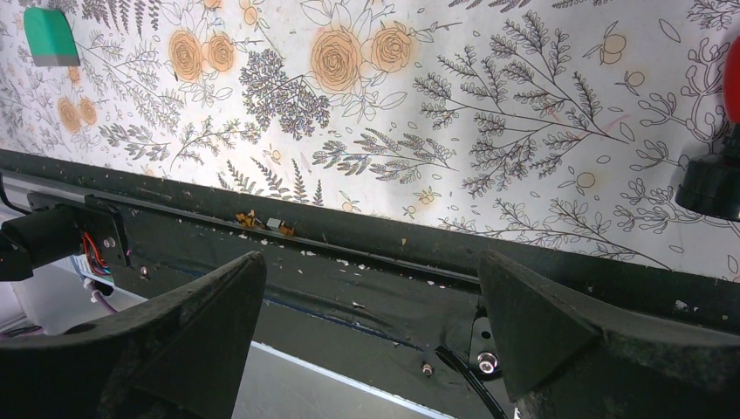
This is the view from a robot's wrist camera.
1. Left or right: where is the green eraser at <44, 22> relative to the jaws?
My answer: left.
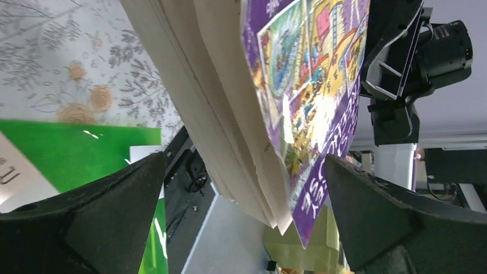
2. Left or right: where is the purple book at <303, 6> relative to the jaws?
My answer: right.
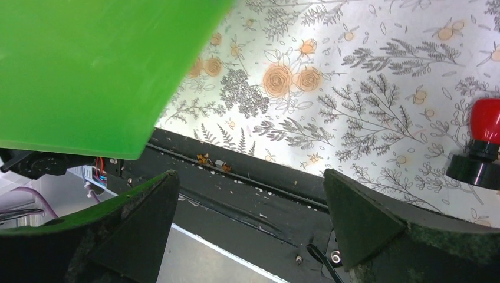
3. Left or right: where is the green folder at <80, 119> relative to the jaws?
My answer: left.
